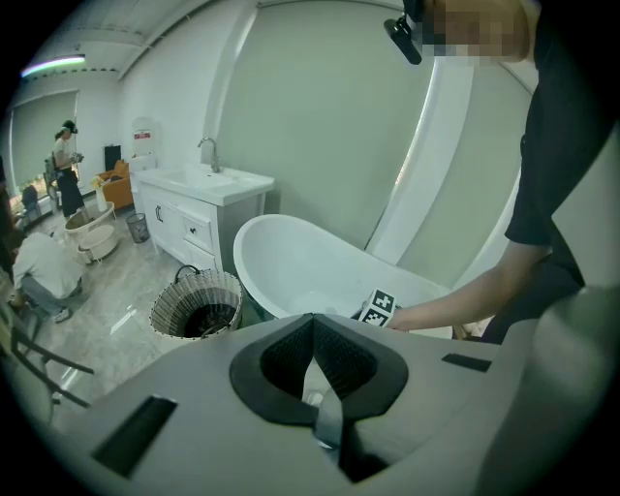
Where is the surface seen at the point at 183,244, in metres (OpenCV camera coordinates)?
(-0.886, 0.001, 0.831)

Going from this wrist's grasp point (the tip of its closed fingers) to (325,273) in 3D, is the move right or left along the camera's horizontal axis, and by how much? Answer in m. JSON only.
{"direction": "right", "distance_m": 0.095}

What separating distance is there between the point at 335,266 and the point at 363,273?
214mm

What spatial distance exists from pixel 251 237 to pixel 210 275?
37.2 centimetres

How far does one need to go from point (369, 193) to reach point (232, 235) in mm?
975

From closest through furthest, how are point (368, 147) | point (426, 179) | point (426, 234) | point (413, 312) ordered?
point (413, 312) → point (426, 179) → point (368, 147) → point (426, 234)

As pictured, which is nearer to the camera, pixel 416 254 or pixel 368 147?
pixel 368 147

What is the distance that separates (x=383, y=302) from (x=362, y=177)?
3.011 ft

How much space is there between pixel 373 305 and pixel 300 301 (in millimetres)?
756

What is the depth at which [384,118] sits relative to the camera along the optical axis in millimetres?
742

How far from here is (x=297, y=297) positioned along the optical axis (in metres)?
1.001

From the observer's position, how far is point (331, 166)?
98.6cm

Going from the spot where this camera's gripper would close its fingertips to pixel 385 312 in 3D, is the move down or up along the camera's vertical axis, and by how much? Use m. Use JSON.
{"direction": "down", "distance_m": 0.108}

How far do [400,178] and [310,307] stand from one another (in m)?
1.110

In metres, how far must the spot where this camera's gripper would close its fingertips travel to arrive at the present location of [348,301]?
1.075

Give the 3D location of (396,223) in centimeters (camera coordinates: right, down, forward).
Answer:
(56.7, -14.1, 88.2)

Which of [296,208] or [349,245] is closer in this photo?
[349,245]

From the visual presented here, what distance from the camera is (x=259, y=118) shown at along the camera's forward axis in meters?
0.929

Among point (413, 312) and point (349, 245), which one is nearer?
point (413, 312)

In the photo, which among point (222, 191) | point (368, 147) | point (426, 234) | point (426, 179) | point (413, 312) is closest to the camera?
point (413, 312)

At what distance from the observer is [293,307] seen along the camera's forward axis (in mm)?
945

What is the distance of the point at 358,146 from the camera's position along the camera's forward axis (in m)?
0.878

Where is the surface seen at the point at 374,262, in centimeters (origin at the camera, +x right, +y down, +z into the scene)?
(45.5, 12.6, 99.5)

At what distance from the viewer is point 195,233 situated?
2.397ft

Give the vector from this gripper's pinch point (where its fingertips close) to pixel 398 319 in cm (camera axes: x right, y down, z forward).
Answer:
(21.2, 13.4, 20.1)

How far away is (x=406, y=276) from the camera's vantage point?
3.090 ft

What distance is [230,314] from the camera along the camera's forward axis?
84.2cm
